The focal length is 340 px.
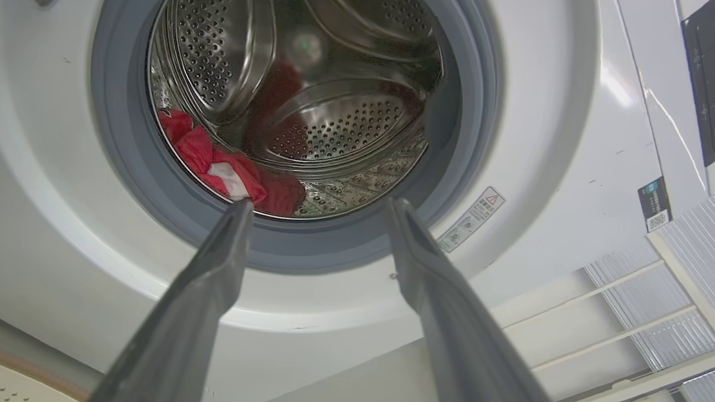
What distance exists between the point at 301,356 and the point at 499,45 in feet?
1.348

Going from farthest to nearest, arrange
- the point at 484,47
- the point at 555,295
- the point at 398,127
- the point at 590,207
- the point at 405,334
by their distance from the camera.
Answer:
the point at 555,295, the point at 398,127, the point at 405,334, the point at 590,207, the point at 484,47

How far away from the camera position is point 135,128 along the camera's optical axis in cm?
29.3

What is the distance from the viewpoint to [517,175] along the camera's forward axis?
33.4 cm

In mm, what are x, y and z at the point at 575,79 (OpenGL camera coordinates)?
(172, 97, -278)

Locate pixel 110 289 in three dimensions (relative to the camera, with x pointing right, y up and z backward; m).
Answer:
(-0.274, -0.099, -0.352)

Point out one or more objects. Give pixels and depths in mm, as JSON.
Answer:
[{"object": "clothes", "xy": [217, 163], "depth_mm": 460}]

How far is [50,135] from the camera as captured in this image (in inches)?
10.65

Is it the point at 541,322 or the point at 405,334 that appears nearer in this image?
the point at 405,334

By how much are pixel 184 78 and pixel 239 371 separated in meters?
0.523

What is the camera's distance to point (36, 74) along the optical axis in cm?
24.2

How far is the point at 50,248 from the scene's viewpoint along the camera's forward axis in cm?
31.5

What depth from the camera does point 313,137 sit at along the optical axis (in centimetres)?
71.2

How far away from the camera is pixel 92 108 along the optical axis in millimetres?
263

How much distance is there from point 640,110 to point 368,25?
440 millimetres

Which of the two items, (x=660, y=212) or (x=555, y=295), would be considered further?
(x=555, y=295)

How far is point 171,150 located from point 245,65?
0.304 m

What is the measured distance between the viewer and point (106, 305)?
368mm
